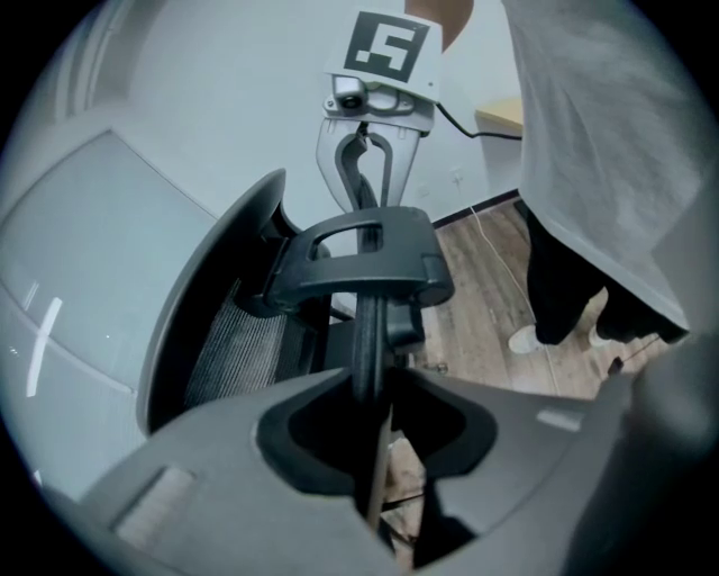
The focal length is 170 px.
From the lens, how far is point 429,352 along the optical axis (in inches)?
39.17

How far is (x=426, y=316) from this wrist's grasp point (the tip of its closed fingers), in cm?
110.8

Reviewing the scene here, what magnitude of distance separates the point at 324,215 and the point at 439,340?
119.4cm

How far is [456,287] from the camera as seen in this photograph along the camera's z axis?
1078 mm

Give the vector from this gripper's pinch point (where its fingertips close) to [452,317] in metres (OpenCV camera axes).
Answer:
(0.566, 0.145, 0.900)

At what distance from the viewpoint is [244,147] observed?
0.746 meters

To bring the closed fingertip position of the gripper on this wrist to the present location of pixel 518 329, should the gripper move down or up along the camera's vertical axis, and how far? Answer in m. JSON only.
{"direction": "down", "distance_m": 0.180}

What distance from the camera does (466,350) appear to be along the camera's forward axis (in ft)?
2.851

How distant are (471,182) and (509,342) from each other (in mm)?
1126

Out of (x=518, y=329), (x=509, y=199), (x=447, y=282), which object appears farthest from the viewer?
(x=509, y=199)

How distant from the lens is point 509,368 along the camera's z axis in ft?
2.236

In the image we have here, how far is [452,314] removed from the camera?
101.9 cm

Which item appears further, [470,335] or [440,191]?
[440,191]

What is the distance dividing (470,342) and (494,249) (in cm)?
68.2

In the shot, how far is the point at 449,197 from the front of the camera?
3.725ft

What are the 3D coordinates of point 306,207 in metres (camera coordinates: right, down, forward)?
(-0.416, -0.583, 1.140)

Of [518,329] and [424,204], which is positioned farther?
[424,204]

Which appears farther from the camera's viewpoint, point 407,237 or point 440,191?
point 440,191

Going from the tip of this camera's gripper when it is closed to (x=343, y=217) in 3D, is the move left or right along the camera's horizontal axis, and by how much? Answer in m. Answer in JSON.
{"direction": "left", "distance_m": 0.024}

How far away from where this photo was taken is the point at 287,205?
111.0cm

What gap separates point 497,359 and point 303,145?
164.3 centimetres

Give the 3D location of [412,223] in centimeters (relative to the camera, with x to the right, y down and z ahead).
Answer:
(3.6, -4.7, 11.7)

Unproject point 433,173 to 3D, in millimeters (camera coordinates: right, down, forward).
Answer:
(487, -789, 1003)

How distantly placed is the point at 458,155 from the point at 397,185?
4.038 ft

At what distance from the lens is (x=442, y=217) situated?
1.281 metres

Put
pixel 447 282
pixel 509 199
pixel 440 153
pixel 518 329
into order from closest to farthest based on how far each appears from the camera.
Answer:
1. pixel 447 282
2. pixel 518 329
3. pixel 440 153
4. pixel 509 199

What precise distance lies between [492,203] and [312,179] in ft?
4.643
